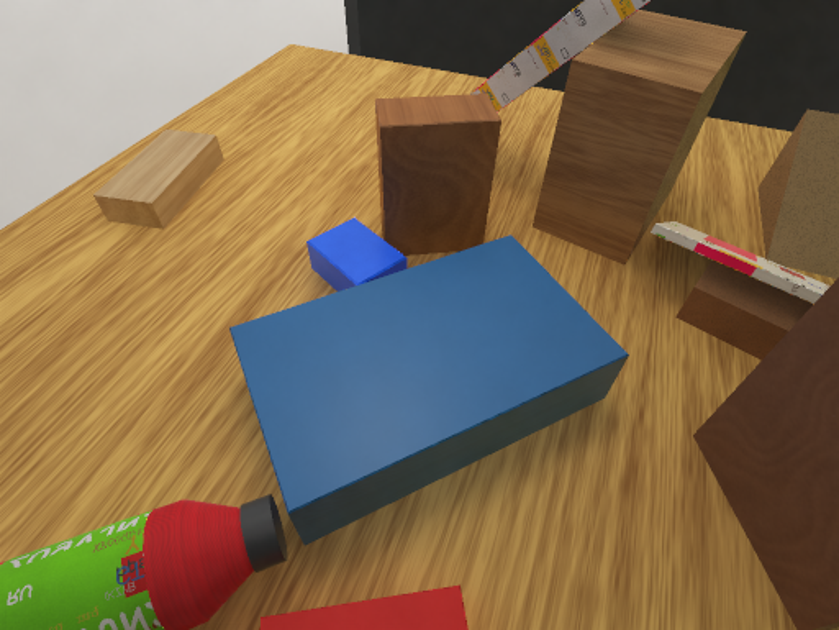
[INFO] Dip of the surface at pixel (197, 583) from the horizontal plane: 52°
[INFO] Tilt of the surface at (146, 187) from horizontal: 0°
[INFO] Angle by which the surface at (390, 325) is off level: 0°
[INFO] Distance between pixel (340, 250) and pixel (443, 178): 8.9 cm
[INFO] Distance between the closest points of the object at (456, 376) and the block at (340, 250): 1.5 cm
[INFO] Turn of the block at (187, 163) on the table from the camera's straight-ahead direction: 10°
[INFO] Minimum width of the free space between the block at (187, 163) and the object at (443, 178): 17.7 cm
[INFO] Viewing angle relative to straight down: 42°
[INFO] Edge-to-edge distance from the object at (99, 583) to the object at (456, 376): 0.5 cm
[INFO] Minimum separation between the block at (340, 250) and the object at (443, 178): 0.8 cm
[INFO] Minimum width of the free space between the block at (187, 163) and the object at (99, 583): 25.8 cm
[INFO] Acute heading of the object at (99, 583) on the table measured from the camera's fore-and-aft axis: 67°
